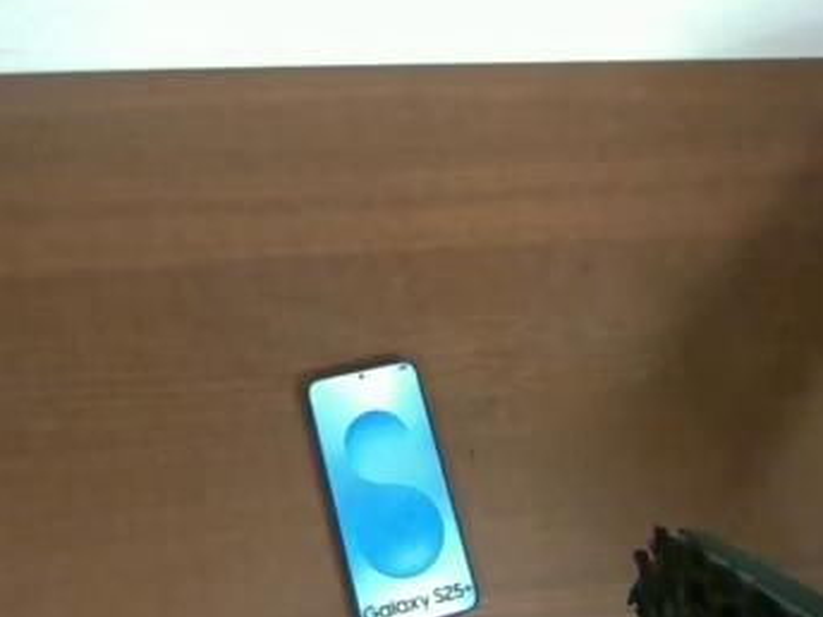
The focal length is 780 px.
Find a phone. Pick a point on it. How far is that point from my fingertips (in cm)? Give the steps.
Where the fingertips would meet: at (295, 563), depth ~ 9.5 cm
Phone: at (388, 489), depth ~ 48.5 cm
Ahead = object depth - fingertip depth = 48.5 - 9.5 = 39.0 cm
Right of the fingertips ~ 5.4 cm
Down from the fingertips ~ 9.1 cm
Total distance = sqrt(ahead**2 + right**2 + down**2) = sqrt(39.0**2 + 5.4**2 + 9.1**2) = 40.4 cm
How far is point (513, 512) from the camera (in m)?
0.50
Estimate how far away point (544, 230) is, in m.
0.57
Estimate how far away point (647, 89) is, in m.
0.62
